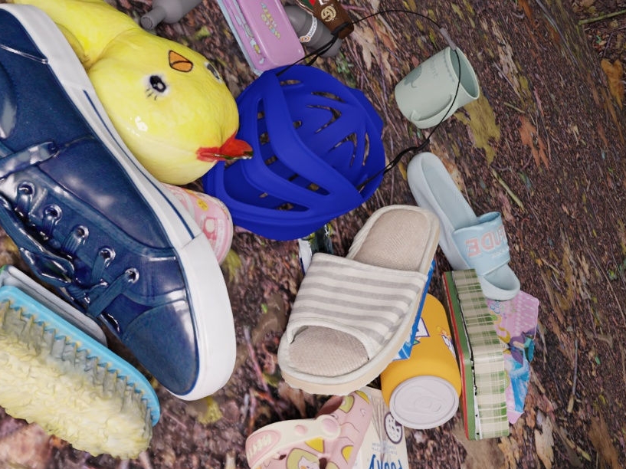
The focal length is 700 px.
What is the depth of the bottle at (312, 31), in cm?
84.1
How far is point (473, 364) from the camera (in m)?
0.779
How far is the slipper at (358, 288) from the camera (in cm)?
67.6
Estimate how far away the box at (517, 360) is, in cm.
98.2
